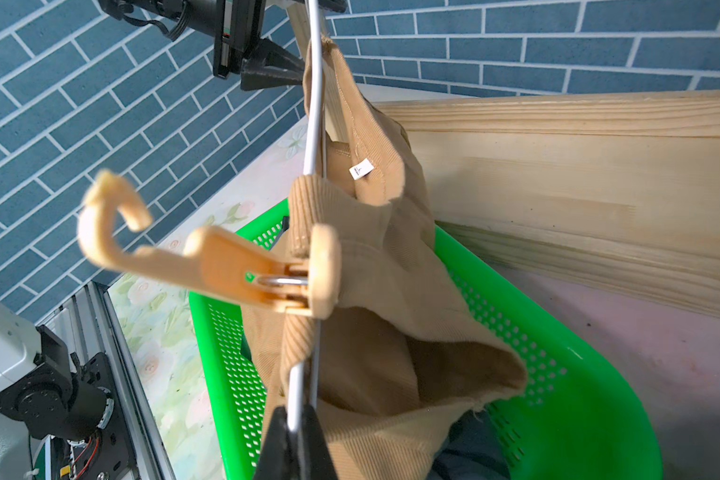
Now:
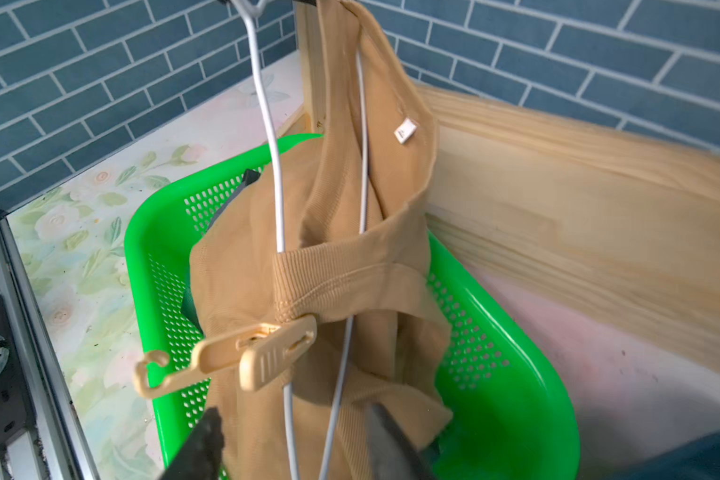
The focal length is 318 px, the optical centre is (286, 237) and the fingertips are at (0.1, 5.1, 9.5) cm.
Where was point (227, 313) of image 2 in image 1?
[272, 348]
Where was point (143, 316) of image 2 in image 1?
[206, 359]
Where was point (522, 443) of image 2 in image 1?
[596, 455]
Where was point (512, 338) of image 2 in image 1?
[560, 340]
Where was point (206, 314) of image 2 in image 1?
[256, 351]
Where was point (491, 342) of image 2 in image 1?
[542, 349]
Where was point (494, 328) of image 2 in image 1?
[540, 332]
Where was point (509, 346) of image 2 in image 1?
[559, 349]
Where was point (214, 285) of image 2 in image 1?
[261, 324]
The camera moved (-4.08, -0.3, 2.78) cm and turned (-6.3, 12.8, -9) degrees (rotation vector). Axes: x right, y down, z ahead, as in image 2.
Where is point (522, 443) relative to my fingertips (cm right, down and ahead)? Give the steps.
Same point in image 1: (596, 455)
Lens distortion: small
Corrected for the turn = (596, 455) rotated by (6.3, -12.8, 9) degrees = (441, 411)
Disparity in x = 441 − 522 = -81 px
Pixels from centre = 441 − 286 = 155 px
Depth = (focal length × move right − pixels from centre × move ahead) ÷ disparity = (318 × (-4.08) − 155 × 2.78) ÷ (-81) = (-1297.44 − 430.9) ÷ (-81) = -1728.34 ÷ (-81) = 21.3 cm
Right of the camera ≈ 15.9 cm
Down from the camera ≈ 12.8 cm
Offset = (right, down, depth) − fingertips = (15.9, 12.8, 21.3) − (0.1, 5.1, 9.5) = (15.8, 7.7, 11.8) cm
Between the fingers? no
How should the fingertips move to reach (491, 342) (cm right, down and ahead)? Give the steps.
Same point in image 1: (542, 349)
Lens distortion: small
Corrected for the turn = (542, 349) rotated by (6.3, -12.8, 9) degrees = (421, 327)
Disparity in x = 421 − 491 = -70 px
Pixels from centre = 421 − 286 = 135 px
Depth = (focal length × move right − pixels from centre × move ahead) ÷ disparity = (318 × (-4.08) − 135 × 2.78) ÷ (-70) = (-1297.44 − 375.3) ÷ (-70) = -1672.74 ÷ (-70) = 23.9 cm
Right of the camera ≈ 15.4 cm
Down from the camera ≈ 7.4 cm
Offset = (right, down, depth) − fingertips = (15.4, 7.4, 23.9) − (0.1, 5.1, 9.5) = (15.3, 2.3, 14.4) cm
Between the fingers? no
